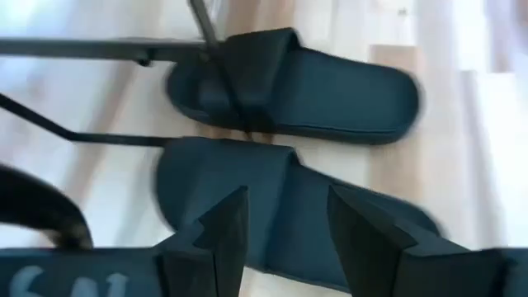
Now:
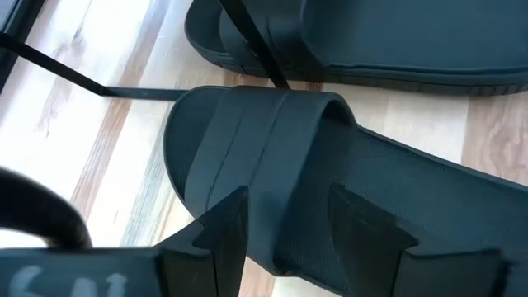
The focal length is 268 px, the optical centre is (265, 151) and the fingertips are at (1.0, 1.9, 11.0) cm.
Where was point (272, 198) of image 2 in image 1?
[258, 219]
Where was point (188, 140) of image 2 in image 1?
[177, 181]
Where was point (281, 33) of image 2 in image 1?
[250, 102]
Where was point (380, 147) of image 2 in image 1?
[320, 179]
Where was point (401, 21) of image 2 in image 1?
[324, 97]
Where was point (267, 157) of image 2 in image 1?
[252, 189]
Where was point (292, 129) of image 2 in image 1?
[266, 171]
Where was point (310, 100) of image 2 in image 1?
[276, 151]
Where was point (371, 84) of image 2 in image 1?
[307, 135]
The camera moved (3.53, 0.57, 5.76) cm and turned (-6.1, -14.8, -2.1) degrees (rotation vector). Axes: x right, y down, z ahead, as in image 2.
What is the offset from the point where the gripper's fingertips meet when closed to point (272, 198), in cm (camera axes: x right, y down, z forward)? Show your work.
Match in image 1: (258, 219)
Lens distortion: small
Corrected for the turn = (258, 219) rotated by (6.1, 14.8, 2.1) degrees = (326, 192)
Parallax in x = 326 - 272 = 54 px
Pixels from centre = 326 - 265 = 61 px
Depth = (focal length * move right - pixels from centre * move ahead) / parallax = (268 * 3.53 - 61 * 5.76) / 54 = (946.04 - 351.36) / 54 = 594.68 / 54 = 11.0 cm
Right of the camera = (x - centre x) * depth / focal length = (272 - 265) * 11.0 / 268 = 0.3 cm
Down from the camera = (y - centre y) * depth / focal length = (198 - 151) * 11.0 / 268 = 1.9 cm
From the fingertips = (right, down, depth) - fingertips = (0.3, 1.9, 11.0) - (1.0, 1.9, 11.0) = (-0.7, 0.0, 0.0) cm
Would the fingertips close on that exact spot? yes
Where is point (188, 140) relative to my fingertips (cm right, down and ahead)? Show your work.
Match in image 1: (177, 181)
Lens distortion: small
Corrected for the turn = (177, 181) rotated by (6.1, 14.8, 2.1) degrees = (249, 150)
Parallax in x = 249 - 188 = 61 px
Pixels from centre = 249 - 265 = -16 px
Depth = (focal length * move right - pixels from centre * move ahead) / parallax = (268 * 3.53 - (-16) * 5.76) / 61 = (946.04 - (-92.16)) / 61 = 1038.2 / 61 = 17.0 cm
Right of the camera = (x - centre x) * depth / focal length = (188 - 265) * 17.0 / 268 = -4.9 cm
Down from the camera = (y - centre y) * depth / focal length = (140 - 151) * 17.0 / 268 = -0.7 cm
From the fingertips = (right, down, depth) - fingertips = (-4.9, -0.7, 17.0) - (1.0, 1.9, 11.0) = (-5.9, -2.6, 6.0) cm
Would the fingertips close on that exact spot? no
